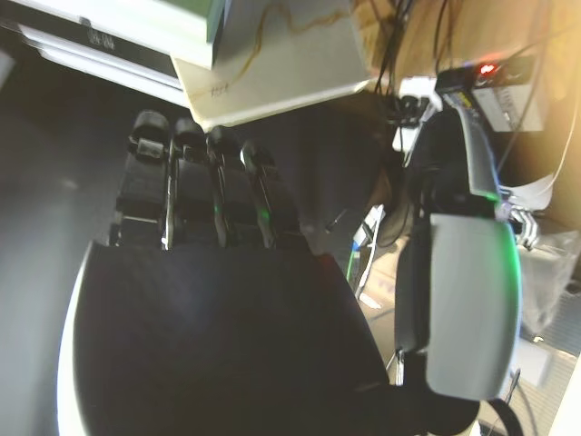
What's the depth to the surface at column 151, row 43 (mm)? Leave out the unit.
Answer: 263
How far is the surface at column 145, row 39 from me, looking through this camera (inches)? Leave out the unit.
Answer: 10.1
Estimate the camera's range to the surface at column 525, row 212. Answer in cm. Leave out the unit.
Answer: 99.1
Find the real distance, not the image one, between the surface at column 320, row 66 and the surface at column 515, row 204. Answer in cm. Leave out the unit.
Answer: 88.9
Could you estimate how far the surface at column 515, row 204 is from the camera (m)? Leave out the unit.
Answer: 0.918
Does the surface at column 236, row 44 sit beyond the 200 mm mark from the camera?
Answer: Yes.
